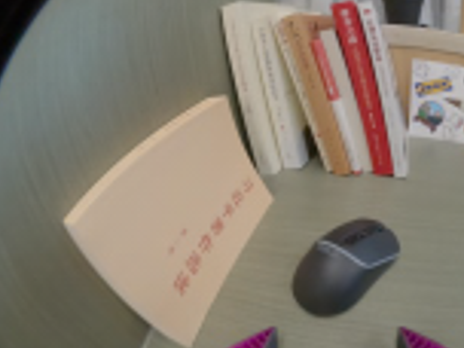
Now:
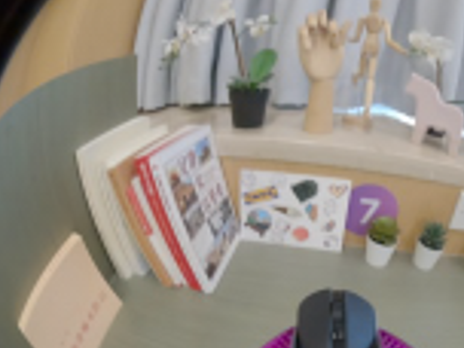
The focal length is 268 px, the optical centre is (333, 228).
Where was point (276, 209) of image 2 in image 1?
[449, 102]
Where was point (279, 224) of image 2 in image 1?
[452, 118]
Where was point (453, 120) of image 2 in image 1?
out of view
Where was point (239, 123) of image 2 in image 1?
[398, 21]
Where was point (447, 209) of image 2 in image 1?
out of view
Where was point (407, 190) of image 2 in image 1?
out of view
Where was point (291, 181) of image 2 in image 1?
out of view
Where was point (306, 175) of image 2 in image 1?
out of view
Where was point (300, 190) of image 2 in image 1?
out of view
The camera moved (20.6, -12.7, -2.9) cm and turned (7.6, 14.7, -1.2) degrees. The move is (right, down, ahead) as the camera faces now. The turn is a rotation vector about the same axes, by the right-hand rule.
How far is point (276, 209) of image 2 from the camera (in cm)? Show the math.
Same point in image 1: (449, 102)
Lens distortion: too large to triangulate
Estimated depth: about 49.9 cm
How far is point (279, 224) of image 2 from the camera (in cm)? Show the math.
Same point in image 1: (452, 118)
Lens distortion: too large to triangulate
Estimated depth: about 51.3 cm
